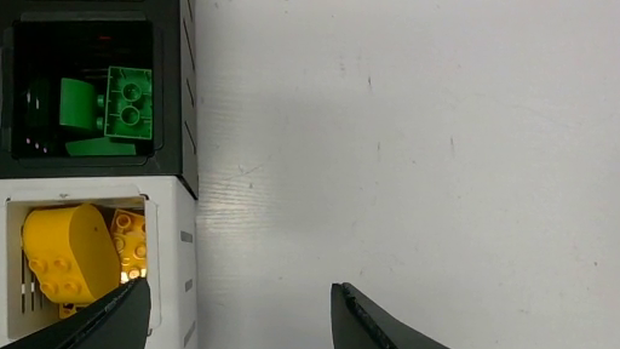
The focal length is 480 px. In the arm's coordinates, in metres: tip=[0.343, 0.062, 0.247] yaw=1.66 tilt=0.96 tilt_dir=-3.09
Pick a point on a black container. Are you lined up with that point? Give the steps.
Black container: at (61, 30)
Where the gripper would land if it went straight down: (237, 276)
Offset right in the picture ≈ -0.102 m
Offset up in the picture ≈ 0.139 m
Picture right, in the arm's axes = (cos(yaw), sin(yaw)) = (cos(1.66), sin(1.66)) = (-0.089, 0.996)
Picture up, in the arm's axes = (-sin(yaw), cos(yaw)) = (-0.996, -0.089)
Move = offset right * picture right + offset up * picture up = -0.102 * (-0.089, 0.996) + 0.139 * (-0.996, -0.089) = (-0.129, -0.114) m
New position = tip + move = (0.343, 0.062) + (-0.129, -0.114) = (0.214, -0.052) m
Distance to move = sqrt((-0.129)^2 + (-0.114)^2) = 0.172 m
Lined up (within 0.02 m)? 0.172 >= 0.02, so no
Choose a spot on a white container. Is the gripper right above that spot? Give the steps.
White container: at (12, 309)
Where the gripper would land if it went straight down: (237, 276)
Offset right in the picture ≈ -0.122 m
Offset up in the picture ≈ -0.017 m
Picture right, in the arm's axes = (cos(yaw), sin(yaw)) = (cos(1.66), sin(1.66)) = (-0.089, 0.996)
Picture up, in the arm's axes = (-sin(yaw), cos(yaw)) = (-0.996, -0.089)
Move = offset right * picture right + offset up * picture up = -0.122 * (-0.089, 0.996) + (-0.017) * (-0.996, -0.089) = (0.028, -0.120) m
New position = tip + move = (0.343, 0.062) + (0.028, -0.120) = (0.371, -0.058) m
Distance to move = sqrt(0.028^2 + (-0.120)^2) = 0.123 m
Lined up (within 0.02 m)? 0.123 >= 0.02, so no
